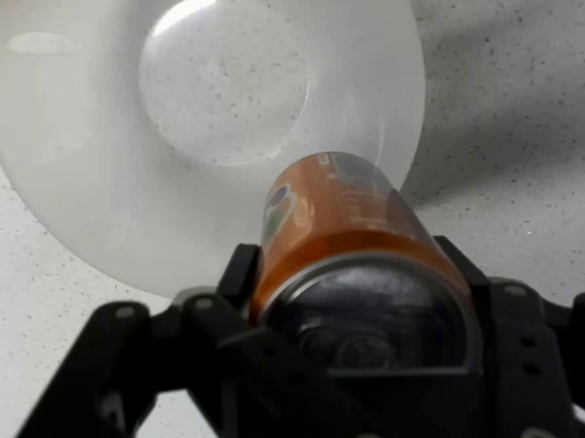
- How far from the surface at (436, 253) is the surface at (236, 324)?
- 5.2 cm
- How far from the surface at (199, 433) is the surface at (405, 357)?
- 34.6 cm
- How far from the surface at (385, 345) is the surface at (499, 101)?
- 22.8 cm
- Let me know the depth of the surface at (436, 253).
- 12.3 cm
- ok so the surface at (236, 324) and the surface at (156, 112), which one is further away from the camera in this shot
- The surface at (156, 112)
- What's the z-distance of the surface at (499, 101) from the camera?
- 29.8 cm
